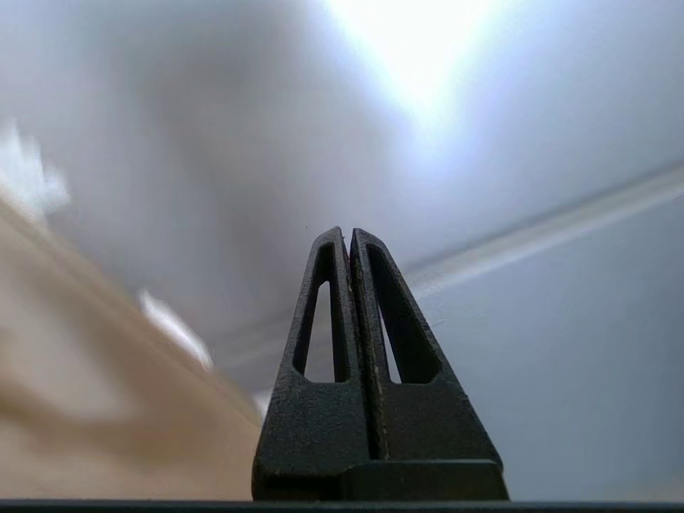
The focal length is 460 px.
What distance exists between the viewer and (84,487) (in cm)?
77.1

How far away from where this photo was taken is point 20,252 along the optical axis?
0.430m

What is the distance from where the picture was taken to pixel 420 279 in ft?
1.387

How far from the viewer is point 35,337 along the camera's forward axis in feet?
1.707
